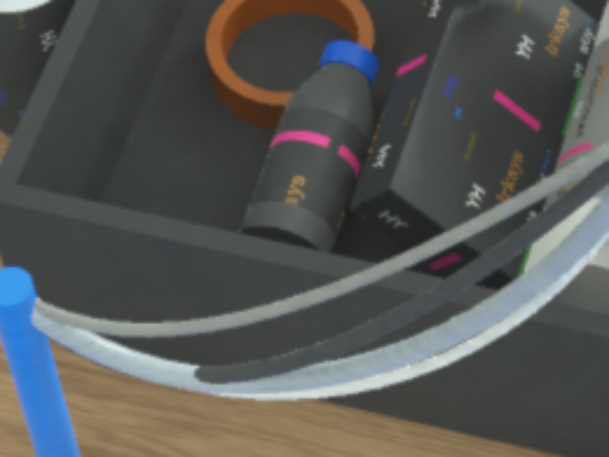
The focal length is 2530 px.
### Distance between the point at 317,268 and the bottle at 317,153 please
(Unit: feet) Answer in a sentence.
The straight-line distance between the point at 317,268 and the bottle at 317,153 is 0.4 ft.

### What depth would a depth sensor at the camera report for the point at 167,369 (feet)? Answer in a sentence.
The z-distance from the camera to the point at 167,369 is 3.6 ft.

### Find the distance between the bottle at 317,153 and the camera. (Unit: feet) Answer in a sentence.
From where the picture was taken, the bottle at 317,153 is about 4.3 ft away.

### What depth would a depth sensor at the camera report for the point at 141,176 (feet)? Answer in a sentence.
The z-distance from the camera to the point at 141,176 is 4.5 ft.

### Say how far the point at 134,296 is from the point at 537,97. (Unit: feet) Answer in a sentence.
Taking depth into account, the point at 134,296 and the point at 537,97 are 0.8 ft apart.

